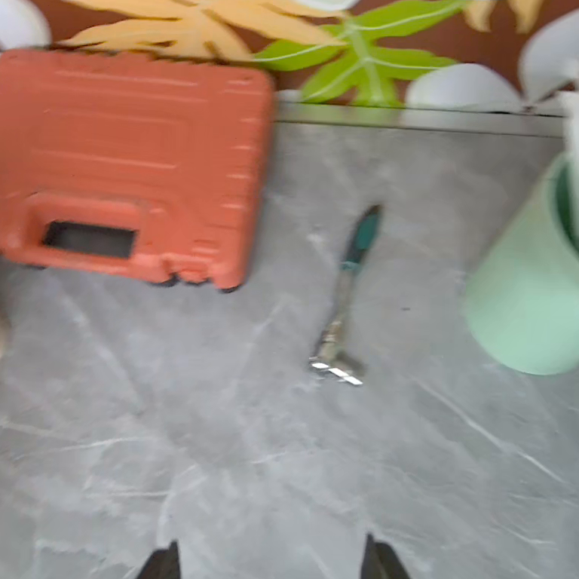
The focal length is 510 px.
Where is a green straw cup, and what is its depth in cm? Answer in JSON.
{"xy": [544, 312], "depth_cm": 31.7}
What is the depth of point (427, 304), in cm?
42.7
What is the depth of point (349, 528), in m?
0.376
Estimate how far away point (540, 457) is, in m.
0.382
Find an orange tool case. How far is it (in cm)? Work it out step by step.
Location: (117, 151)
Edges: (89, 270), (120, 55)
Span in pixels = √((120 - 89)² + (270 - 55)²) = 217 px
Actual span ≈ 18.9 cm
Distance = focal length · actual span / span in pixels = 510 · 18.9 / 217 = 44.4 cm
